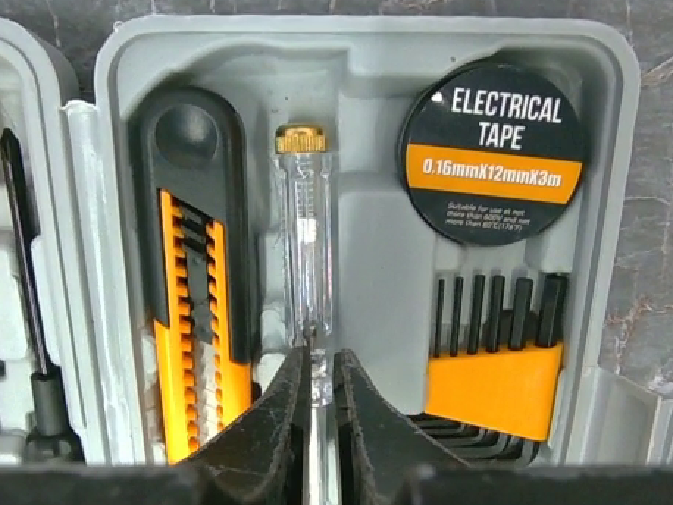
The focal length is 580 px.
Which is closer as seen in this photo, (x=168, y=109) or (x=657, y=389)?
(x=168, y=109)

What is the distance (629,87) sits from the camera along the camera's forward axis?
138mm

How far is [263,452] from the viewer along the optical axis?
81 millimetres

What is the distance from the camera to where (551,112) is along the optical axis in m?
0.135

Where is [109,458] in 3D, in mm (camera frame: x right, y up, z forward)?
(-65, -59, 158)

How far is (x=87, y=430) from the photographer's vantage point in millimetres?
158

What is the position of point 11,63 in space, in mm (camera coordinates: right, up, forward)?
(-74, 43, 132)

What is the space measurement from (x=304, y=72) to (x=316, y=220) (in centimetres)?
3.6

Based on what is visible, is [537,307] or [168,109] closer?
[168,109]

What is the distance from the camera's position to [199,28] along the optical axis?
0.424ft

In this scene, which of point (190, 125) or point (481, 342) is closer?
point (190, 125)

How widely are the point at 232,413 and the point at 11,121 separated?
0.304ft

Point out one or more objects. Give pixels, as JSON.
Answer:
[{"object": "clear tester screwdriver", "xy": [304, 220]}]

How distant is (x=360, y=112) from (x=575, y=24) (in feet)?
0.171

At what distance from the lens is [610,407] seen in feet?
0.512

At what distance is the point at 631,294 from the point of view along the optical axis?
0.166m

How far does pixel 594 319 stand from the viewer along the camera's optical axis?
0.151m

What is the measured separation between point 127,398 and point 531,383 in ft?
0.359
